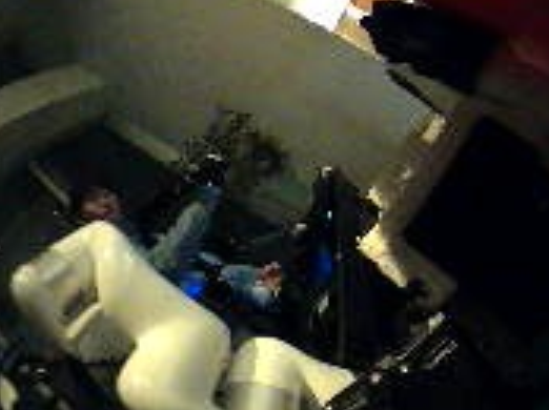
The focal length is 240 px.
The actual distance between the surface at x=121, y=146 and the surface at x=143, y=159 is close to 0.3 meters.
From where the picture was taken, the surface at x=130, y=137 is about 2.4 meters away.
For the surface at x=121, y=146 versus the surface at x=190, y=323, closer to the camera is the surface at x=190, y=323.
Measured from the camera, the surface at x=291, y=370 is 0.3 meters away.
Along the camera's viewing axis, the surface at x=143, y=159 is 2.4 meters out.
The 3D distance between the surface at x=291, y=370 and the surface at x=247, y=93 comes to 1.8 meters.
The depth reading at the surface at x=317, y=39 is 1.4 meters.
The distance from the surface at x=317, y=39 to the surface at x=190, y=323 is 1.7 meters.
